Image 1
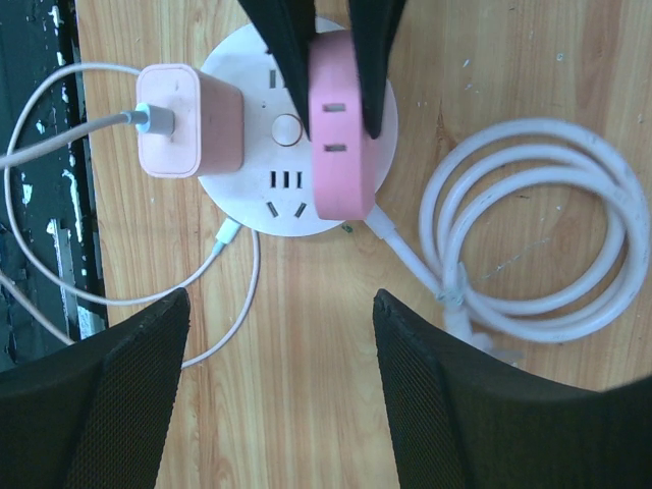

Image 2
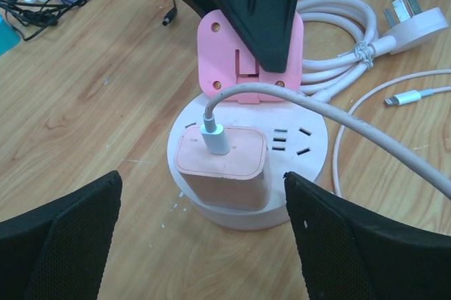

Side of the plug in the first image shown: left.
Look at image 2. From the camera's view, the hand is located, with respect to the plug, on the left.
